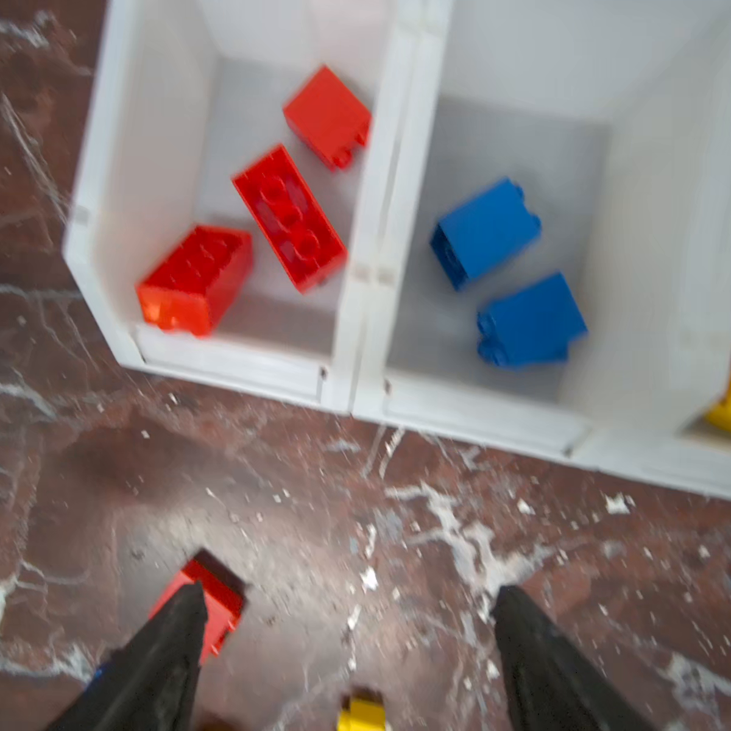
### If a tape measure were stretched from the blue lego brick at (x=491, y=226) to the red lego at (x=271, y=186), which way would it unroll in the image, left or right?
Left

### Which object has less sideways clearance from the picture's left border, the red lego at (x=271, y=186) or the blue lego brick at (x=491, y=226)?
The red lego

